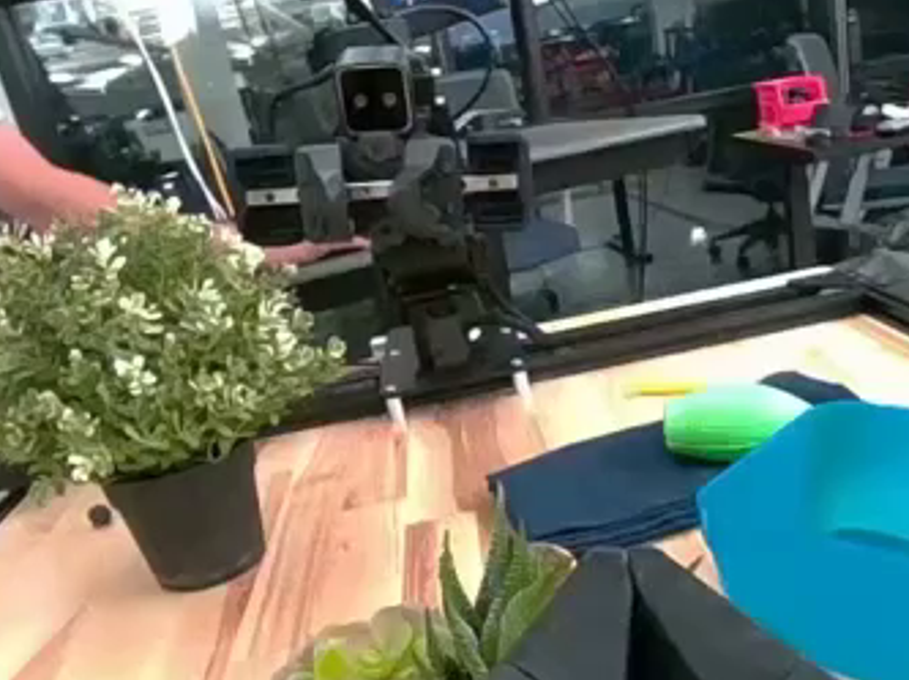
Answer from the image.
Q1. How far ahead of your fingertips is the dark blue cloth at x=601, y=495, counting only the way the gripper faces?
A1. 37.2 centimeters or so.

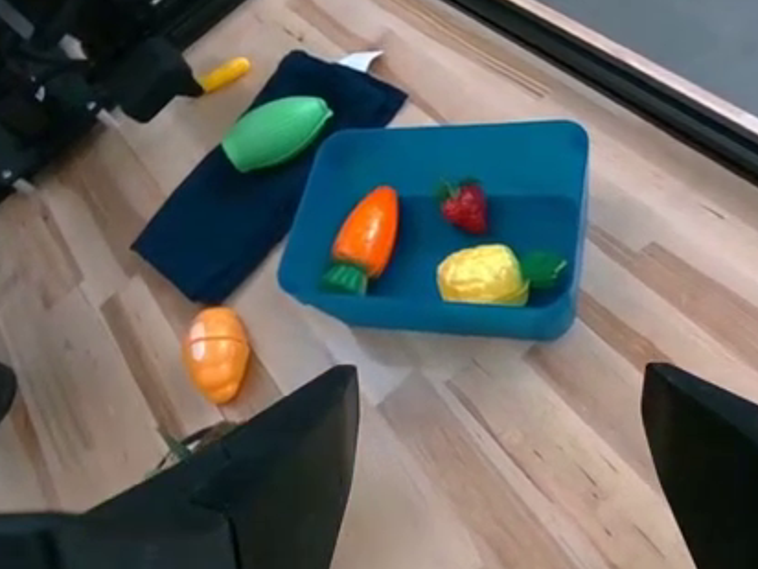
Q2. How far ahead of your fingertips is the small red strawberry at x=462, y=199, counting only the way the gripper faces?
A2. 30.3 centimeters or so.

